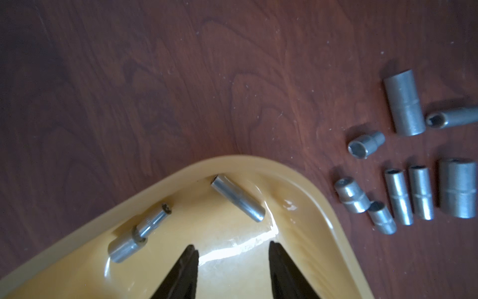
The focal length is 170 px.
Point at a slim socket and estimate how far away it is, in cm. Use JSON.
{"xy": [394, 175], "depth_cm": 14.5}
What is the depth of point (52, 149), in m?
0.12
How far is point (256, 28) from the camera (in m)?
0.13
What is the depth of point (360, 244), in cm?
15.6
